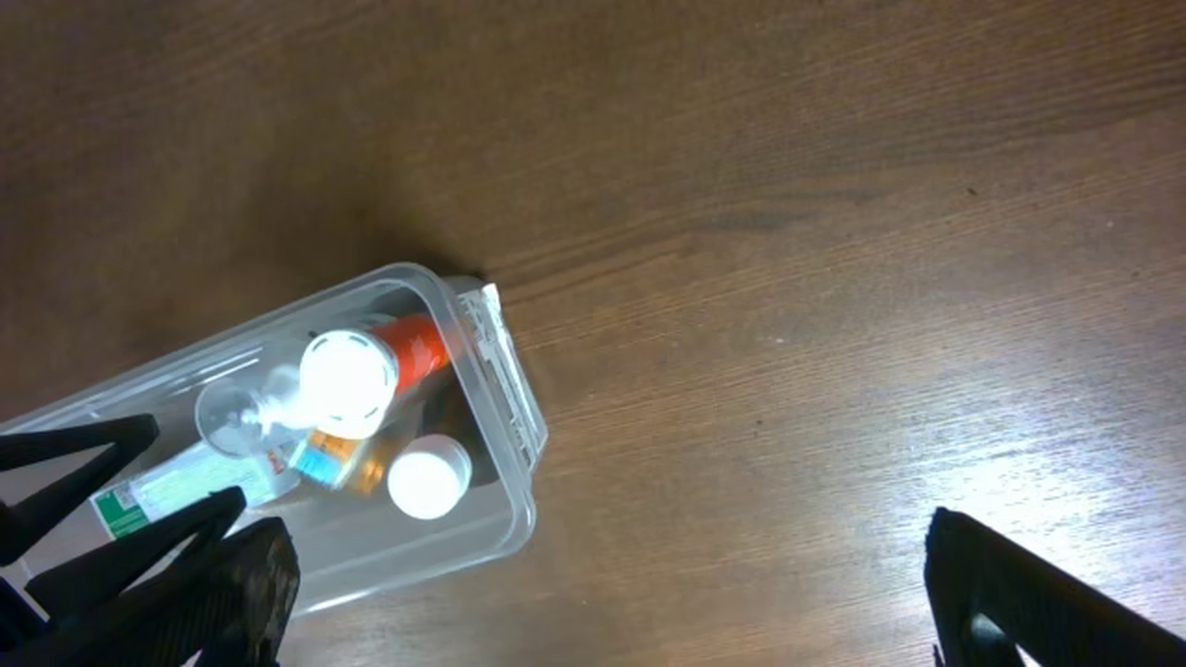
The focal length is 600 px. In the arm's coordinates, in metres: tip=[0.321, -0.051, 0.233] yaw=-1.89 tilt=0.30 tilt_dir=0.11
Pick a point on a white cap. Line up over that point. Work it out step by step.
White cap: at (430, 473)
Going straight down, the gripper lands at: (646, 326)
Gap right in the picture: about -0.079 m
Gap up in the picture: about -0.044 m
Picture right, in the arm's axes = (cos(yaw), sin(yaw)) = (cos(-1.89), sin(-1.89)) = (-0.314, -0.949)
Picture up, in the arm's axes = (-sin(yaw), cos(yaw)) = (0.949, -0.314)
Move = gap right * picture right + gap up * picture up = -0.079 * (-0.314, -0.949) + (-0.044) * (0.949, -0.314) = (-0.017, 0.089) m
Target = tip + move = (0.321, -0.051) + (-0.017, 0.089) = (0.304, 0.038) m
Length of the move = sqrt((-0.017)^2 + 0.089^2) = 0.091 m
Lined up before the move (within 0.02 m)? 0.091 >= 0.02, so no
